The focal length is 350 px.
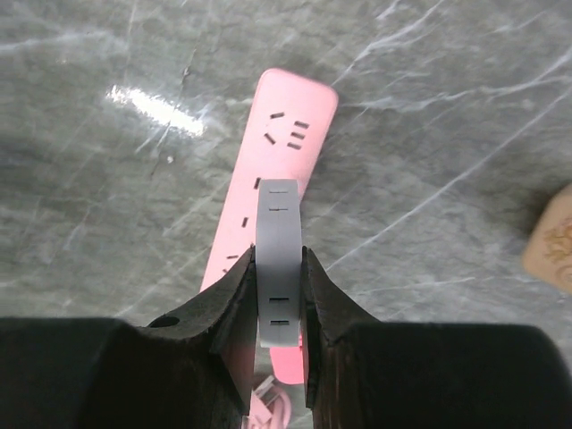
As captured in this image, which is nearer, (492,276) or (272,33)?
(272,33)

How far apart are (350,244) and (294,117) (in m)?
0.112

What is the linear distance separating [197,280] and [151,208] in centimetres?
6.8

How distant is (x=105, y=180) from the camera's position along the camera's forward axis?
23.9cm

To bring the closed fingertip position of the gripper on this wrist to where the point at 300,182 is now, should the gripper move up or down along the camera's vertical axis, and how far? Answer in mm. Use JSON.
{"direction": "up", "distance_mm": 36}

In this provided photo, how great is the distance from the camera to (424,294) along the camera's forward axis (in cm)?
28.6

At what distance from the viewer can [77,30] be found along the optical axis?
0.198 metres

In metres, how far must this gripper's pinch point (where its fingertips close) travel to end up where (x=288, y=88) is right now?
0.092

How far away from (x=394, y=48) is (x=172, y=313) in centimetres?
19.2

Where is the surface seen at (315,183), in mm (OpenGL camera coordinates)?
(16, 20, -241)

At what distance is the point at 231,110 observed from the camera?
219 millimetres

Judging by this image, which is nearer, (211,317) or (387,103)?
(211,317)

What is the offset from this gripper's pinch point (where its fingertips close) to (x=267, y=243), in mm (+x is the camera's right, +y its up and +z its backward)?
(-3, 8, 27)

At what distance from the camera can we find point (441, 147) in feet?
0.755

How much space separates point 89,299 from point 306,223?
190 mm

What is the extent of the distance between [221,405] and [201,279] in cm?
22.9

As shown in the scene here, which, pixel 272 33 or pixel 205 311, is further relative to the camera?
pixel 272 33

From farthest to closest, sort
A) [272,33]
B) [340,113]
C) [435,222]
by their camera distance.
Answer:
[435,222] > [340,113] > [272,33]

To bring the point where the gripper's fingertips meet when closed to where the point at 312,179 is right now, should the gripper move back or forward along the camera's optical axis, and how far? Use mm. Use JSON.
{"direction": "forward", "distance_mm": 91}

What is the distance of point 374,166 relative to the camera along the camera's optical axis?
0.236 m

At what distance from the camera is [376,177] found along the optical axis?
24.0cm

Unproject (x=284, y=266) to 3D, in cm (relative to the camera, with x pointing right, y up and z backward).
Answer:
(-0.3, -1.9, -12.5)

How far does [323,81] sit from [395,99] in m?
0.046

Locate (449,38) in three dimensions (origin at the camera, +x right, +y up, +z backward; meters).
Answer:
(0.090, 0.100, -0.201)

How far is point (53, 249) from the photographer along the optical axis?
0.264m

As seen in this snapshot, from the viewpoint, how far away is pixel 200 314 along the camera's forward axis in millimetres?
81

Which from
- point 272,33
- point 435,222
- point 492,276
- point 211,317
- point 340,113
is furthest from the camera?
point 492,276
